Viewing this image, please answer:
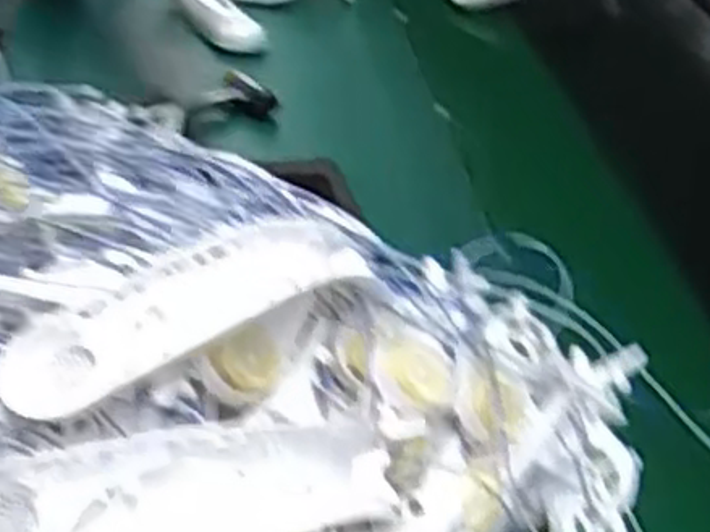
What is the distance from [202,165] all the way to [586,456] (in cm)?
27.4

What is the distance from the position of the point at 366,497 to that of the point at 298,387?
0.250 feet

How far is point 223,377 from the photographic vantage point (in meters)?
0.509

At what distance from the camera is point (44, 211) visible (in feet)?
1.877

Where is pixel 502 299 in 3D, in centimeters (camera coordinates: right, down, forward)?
(8.0, 1.9, 58.4)

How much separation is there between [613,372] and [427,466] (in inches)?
6.43

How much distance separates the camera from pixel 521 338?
57.0cm

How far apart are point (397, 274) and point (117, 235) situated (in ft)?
0.484

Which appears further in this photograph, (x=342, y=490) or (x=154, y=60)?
(x=154, y=60)

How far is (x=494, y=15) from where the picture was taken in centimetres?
124.1

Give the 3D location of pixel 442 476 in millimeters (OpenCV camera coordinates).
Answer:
(41, 99, 500)

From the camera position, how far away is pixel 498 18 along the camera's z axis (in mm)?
1242

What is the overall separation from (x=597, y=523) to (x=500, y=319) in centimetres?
11.8

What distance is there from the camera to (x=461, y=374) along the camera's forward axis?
1.796 feet

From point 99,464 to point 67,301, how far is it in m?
0.108

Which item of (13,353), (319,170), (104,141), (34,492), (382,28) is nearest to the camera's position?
(34,492)

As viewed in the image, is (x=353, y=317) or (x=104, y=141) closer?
(x=353, y=317)

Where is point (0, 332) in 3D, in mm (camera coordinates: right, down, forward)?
(-168, 33, 524)

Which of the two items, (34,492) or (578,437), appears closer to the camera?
(34,492)

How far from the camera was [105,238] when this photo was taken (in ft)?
1.853

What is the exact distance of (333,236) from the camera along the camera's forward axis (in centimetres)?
57.6

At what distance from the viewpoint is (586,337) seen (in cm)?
60.8

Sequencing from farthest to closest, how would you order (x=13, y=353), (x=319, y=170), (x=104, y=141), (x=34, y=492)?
(x=319, y=170) → (x=104, y=141) → (x=13, y=353) → (x=34, y=492)
